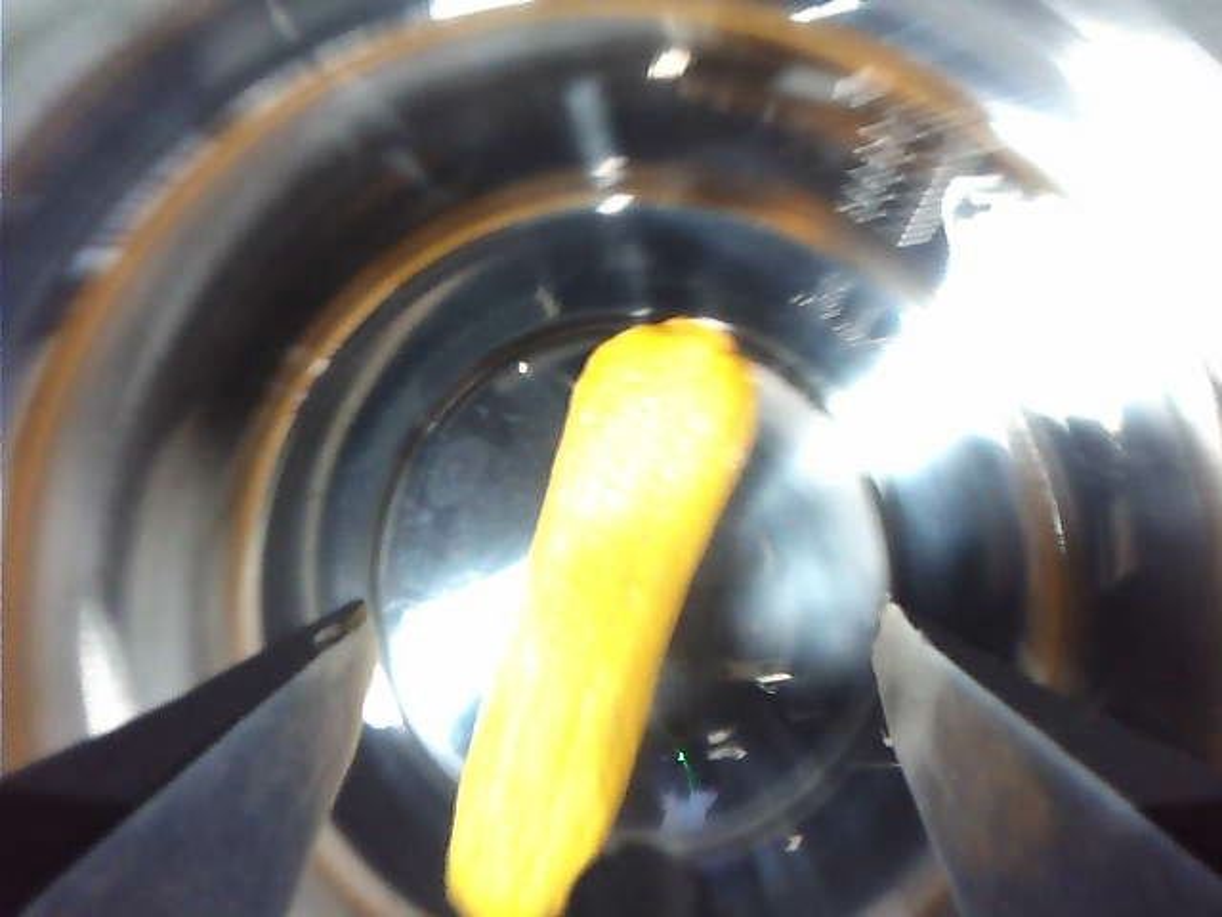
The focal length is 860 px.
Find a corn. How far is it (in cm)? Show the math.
Pixel: (659, 428)
Endpoints: (526, 600), (666, 647)
Size in the image = √((666 − 526)² + (647 − 600)²) = 148 px
True size ≈ 2.9 cm
Distance from the camera = focal length × true size ÷ size in the image = 860 × 2.9 ÷ 148 = 16.9 cm
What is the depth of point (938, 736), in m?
0.11
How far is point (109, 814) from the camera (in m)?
0.07
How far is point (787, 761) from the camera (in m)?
0.22
